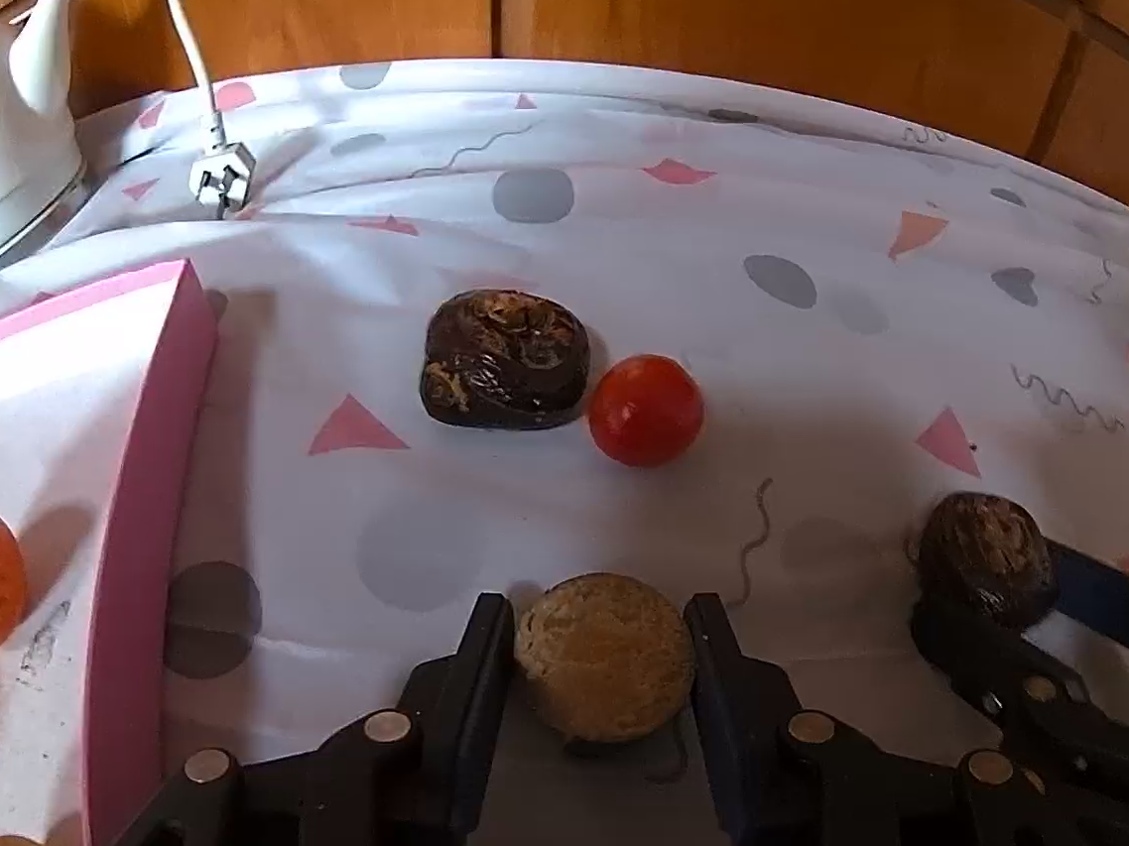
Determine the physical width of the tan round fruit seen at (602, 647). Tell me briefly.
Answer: Something like 2.8 cm.
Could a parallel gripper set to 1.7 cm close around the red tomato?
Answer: no
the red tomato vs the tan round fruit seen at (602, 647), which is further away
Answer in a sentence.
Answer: It's the red tomato.
